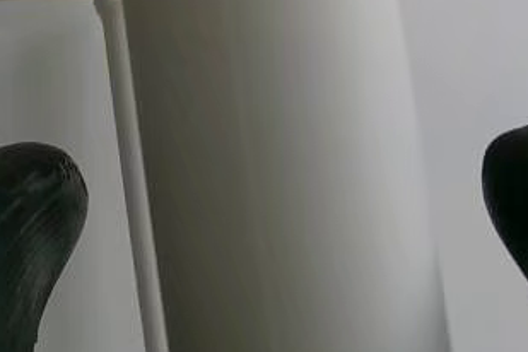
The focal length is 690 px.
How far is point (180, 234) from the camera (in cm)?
8.2
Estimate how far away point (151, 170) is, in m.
0.087
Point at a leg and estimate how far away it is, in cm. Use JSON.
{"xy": [262, 117], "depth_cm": 7.7}
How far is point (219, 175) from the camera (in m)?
0.078
